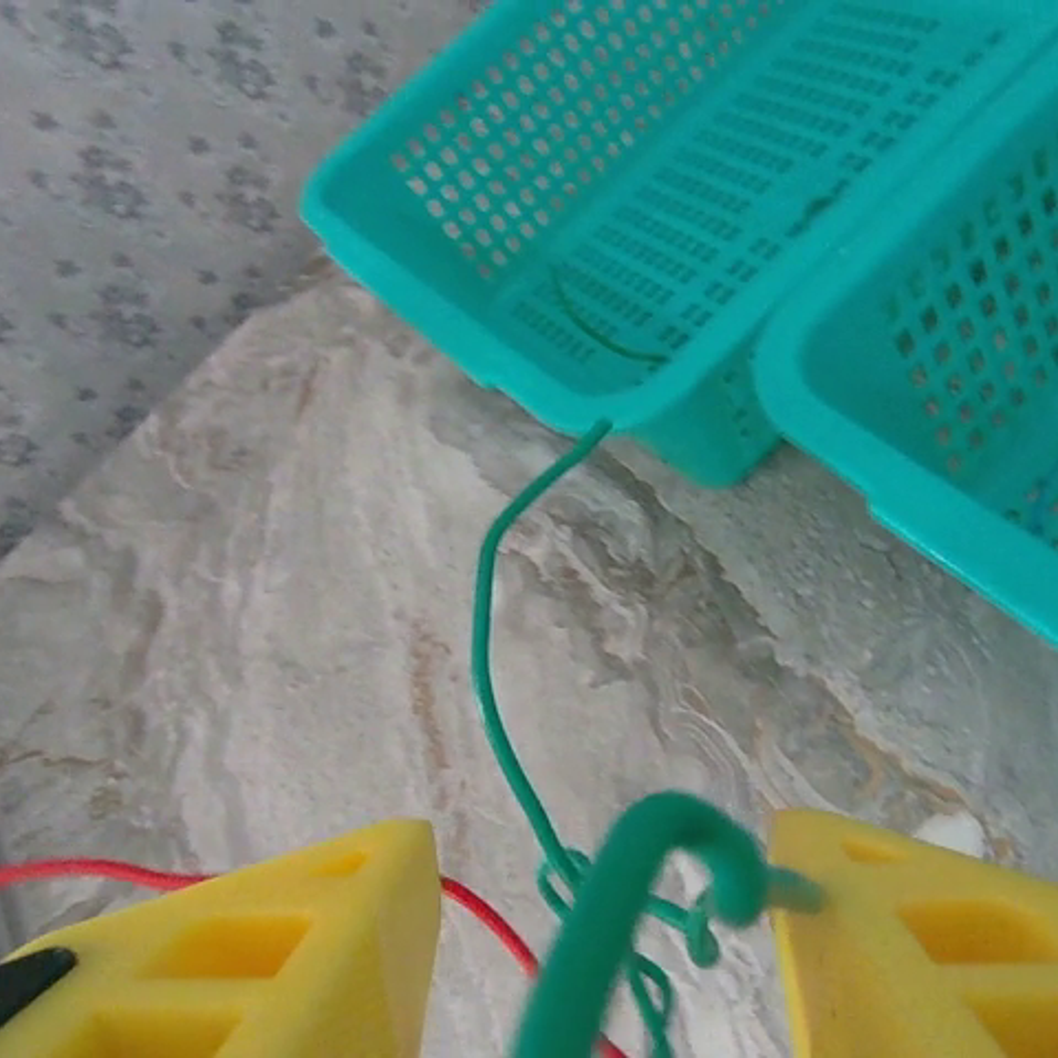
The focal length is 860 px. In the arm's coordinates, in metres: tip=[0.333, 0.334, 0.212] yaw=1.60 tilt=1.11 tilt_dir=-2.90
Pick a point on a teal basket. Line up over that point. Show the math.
Teal basket: pixel (1043, 364)
Spot straight below the gripper: (876, 1023)
Offset right in the picture ≈ 0.097 m
Offset up in the picture ≈ 0.186 m
Picture right, in the arm's axes = (cos(yaw), sin(yaw)) = (cos(1.60), sin(1.60)) = (-0.029, 1.000)
Picture up, in the arm's axes = (-sin(yaw), cos(yaw)) = (-1.000, -0.029)
Move = offset right × picture right + offset up × picture up = 0.097 × (-0.029, 1.000) + 0.186 × (-1.000, -0.029) = (-0.189, 0.092) m
Target = tip + move = (0.333, 0.334) + (-0.189, 0.092) = (0.144, 0.426) m
Distance to move = √((-0.189)² + 0.092²) = 0.210 m
Already lined up (within 0.02 m)? 0.210 ≥ 0.02, so no
